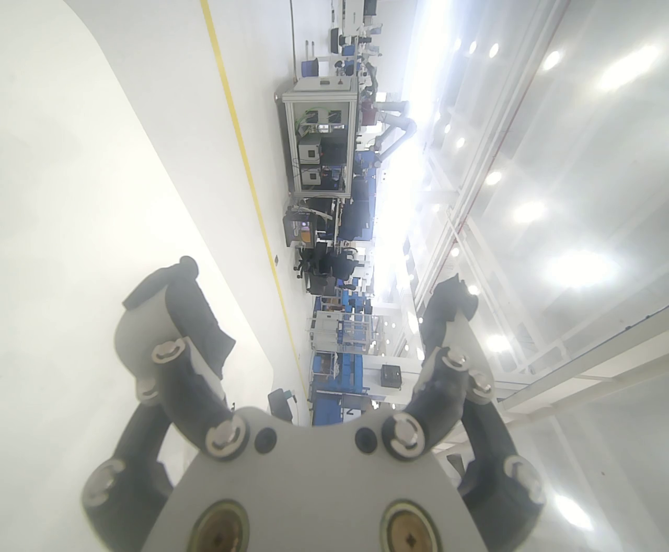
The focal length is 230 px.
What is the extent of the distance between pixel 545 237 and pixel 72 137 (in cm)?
607.1

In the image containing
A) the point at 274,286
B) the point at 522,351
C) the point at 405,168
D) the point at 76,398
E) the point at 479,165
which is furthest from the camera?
the point at 405,168

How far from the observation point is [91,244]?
24.1 cm

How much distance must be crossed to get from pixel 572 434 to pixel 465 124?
6.947 meters

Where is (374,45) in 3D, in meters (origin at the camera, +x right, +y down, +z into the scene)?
(1.315, -5.706, 5.811)

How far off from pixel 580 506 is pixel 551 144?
5.830m

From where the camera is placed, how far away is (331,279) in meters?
4.692

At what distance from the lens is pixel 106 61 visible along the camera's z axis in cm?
24.7

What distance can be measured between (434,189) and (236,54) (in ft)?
21.667

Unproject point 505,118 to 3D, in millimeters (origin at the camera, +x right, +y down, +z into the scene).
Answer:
(4076, -3449, 5164)

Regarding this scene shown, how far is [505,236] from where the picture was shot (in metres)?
5.208

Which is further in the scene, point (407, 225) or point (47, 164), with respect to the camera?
point (407, 225)

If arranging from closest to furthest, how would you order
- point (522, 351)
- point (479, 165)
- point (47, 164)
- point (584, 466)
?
1. point (47, 164)
2. point (584, 466)
3. point (522, 351)
4. point (479, 165)

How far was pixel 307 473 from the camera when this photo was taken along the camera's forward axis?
0.173 ft

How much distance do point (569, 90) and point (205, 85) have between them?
6.054 metres

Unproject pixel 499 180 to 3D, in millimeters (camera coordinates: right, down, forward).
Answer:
(4163, -2203, 5461)

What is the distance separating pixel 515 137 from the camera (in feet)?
16.679

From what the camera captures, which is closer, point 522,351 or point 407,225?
point 522,351

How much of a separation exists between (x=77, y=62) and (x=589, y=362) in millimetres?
5410

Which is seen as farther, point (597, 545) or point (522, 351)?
point (522, 351)

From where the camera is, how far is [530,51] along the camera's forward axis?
4597 mm

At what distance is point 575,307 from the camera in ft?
12.483

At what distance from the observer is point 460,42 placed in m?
5.765
